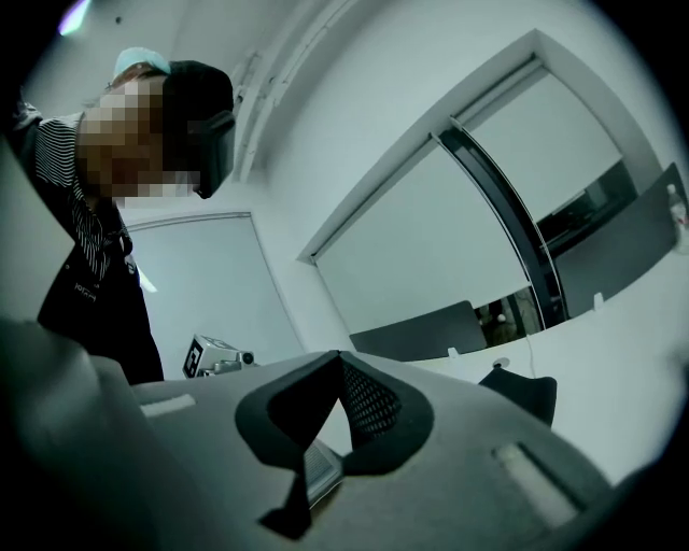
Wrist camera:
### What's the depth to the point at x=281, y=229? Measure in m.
1.52

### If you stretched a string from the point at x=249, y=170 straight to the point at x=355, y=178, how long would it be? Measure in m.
1.29

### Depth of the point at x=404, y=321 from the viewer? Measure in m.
0.78

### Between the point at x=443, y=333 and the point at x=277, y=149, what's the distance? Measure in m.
2.13

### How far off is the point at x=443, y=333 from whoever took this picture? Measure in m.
0.65

